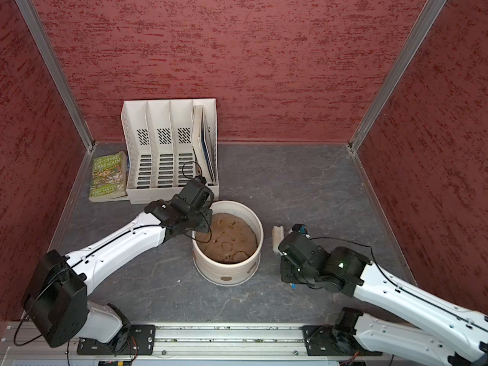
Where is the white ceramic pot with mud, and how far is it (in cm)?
(229, 254), 80.0 cm
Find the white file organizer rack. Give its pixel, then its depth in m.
(173, 143), 1.139 m
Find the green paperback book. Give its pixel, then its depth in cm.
(108, 182), 104.9 cm
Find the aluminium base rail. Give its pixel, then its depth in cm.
(171, 340), 76.9 cm
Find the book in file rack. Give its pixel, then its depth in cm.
(203, 146), 92.0 cm
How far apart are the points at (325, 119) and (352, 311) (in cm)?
76.0
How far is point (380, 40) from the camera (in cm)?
91.4
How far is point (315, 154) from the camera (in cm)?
120.5
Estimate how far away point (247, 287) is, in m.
0.849
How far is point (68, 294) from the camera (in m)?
0.408
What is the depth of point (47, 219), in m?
0.971
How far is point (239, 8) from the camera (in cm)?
83.2
